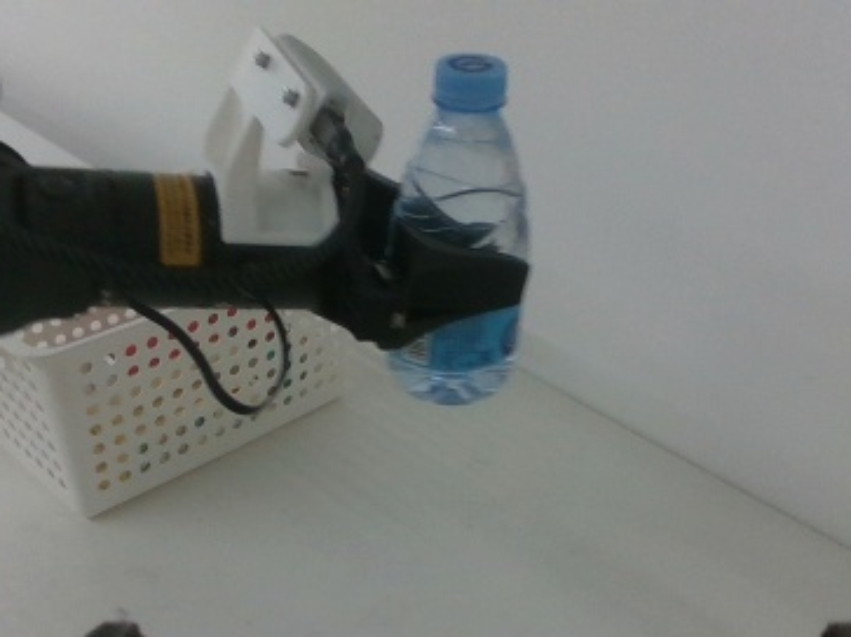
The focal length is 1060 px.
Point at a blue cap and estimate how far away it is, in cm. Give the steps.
Location: (467, 71)
Edge pixels: (434, 83), (505, 83)
Apparent span = 505 - 434 = 71 px
Real span ≈ 2.9 cm
Depth = focal length × real span / apparent span = 1060 × 2.9 / 71 = 43.3 cm
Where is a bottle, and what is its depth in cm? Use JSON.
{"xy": [463, 207], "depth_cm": 44.1}
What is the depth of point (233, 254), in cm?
42.3
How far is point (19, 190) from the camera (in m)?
0.39
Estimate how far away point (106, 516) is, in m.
0.71
